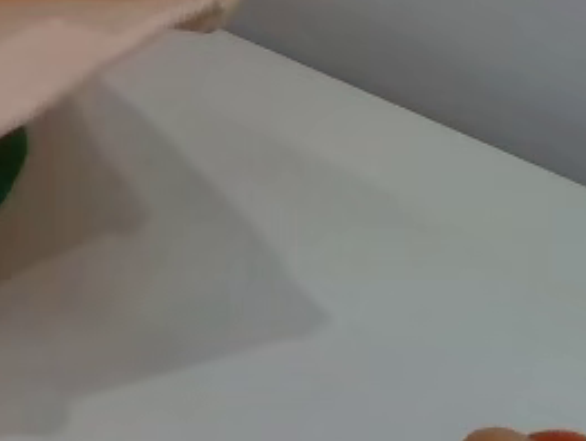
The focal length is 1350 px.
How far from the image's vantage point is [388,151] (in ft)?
1.538

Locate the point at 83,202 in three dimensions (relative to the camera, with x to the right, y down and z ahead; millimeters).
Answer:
(-68, -6, 447)

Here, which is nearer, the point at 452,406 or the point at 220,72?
the point at 452,406

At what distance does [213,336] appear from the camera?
38.6 cm

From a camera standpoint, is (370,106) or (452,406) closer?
(452,406)

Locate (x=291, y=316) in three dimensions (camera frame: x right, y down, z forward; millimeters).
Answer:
(0, 28, 392)

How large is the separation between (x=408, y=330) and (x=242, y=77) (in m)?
0.166

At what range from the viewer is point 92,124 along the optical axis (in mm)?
488

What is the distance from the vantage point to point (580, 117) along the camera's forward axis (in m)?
0.461

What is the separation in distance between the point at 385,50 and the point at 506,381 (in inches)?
7.52

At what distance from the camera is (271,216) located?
43.8 centimetres

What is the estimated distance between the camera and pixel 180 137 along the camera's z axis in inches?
18.90

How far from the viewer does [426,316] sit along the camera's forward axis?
38.9 cm

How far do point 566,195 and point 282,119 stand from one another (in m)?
0.110

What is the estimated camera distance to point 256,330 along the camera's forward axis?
1.272 feet

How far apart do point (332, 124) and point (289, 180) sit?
0.040 metres

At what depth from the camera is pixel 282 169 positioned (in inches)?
18.17

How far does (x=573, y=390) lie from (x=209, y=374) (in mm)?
99

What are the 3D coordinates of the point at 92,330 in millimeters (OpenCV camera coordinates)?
(-57, 31, 390)

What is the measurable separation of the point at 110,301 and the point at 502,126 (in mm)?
168
